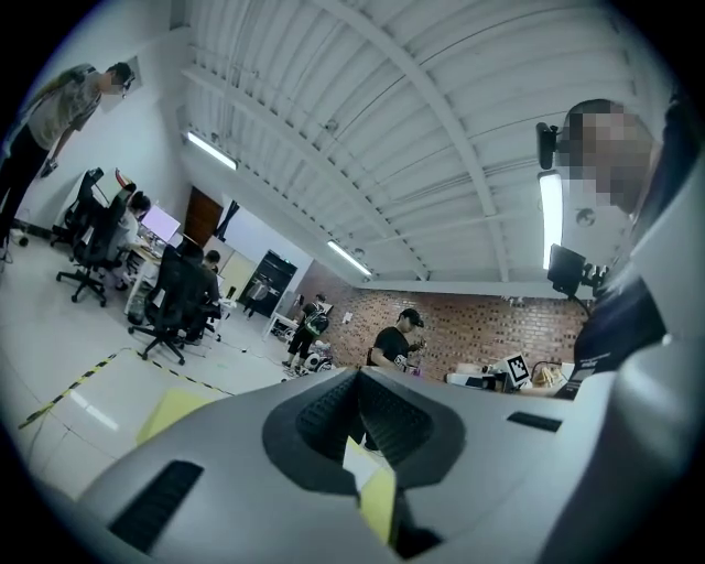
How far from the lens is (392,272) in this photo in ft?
13.285

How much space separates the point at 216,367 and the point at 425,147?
130.73 inches

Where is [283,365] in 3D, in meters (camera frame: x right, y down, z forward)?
(-1.386, 1.550, 2.860)

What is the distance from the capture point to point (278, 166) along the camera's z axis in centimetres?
233.7

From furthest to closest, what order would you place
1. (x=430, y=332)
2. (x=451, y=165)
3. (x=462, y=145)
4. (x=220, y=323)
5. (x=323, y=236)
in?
(x=323, y=236) > (x=430, y=332) > (x=220, y=323) > (x=451, y=165) > (x=462, y=145)

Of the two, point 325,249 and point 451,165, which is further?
point 325,249

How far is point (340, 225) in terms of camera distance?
3.215m

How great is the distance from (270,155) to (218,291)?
227.3cm

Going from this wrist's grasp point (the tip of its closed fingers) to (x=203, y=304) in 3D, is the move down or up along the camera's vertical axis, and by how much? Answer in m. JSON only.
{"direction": "down", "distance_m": 0.162}

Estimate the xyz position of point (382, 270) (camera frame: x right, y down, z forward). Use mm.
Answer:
(680, -354, 4211)

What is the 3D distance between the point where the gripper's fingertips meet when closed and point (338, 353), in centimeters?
416.8

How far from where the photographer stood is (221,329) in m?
2.687

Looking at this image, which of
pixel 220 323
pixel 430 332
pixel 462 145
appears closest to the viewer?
pixel 462 145

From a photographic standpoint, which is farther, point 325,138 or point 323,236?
point 323,236

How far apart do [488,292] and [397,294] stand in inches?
73.26

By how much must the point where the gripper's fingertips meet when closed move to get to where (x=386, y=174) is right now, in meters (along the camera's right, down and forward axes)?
(0.357, -1.398, 1.698)

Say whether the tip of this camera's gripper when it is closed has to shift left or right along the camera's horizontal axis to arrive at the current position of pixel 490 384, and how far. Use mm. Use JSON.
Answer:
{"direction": "right", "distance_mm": 273}

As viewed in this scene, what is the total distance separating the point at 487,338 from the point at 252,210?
5.125 meters

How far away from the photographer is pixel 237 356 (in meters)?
2.119

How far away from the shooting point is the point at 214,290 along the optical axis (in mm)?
1457

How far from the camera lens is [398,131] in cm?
127.8

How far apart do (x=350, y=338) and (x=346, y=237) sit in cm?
237.1

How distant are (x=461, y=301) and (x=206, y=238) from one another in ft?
22.094

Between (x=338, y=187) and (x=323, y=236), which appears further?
(x=323, y=236)

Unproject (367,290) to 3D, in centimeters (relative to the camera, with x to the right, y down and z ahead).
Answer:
(30.5, 16.4, 451.3)

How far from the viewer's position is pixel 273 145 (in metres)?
1.938

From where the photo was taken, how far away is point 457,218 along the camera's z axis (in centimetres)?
189.1
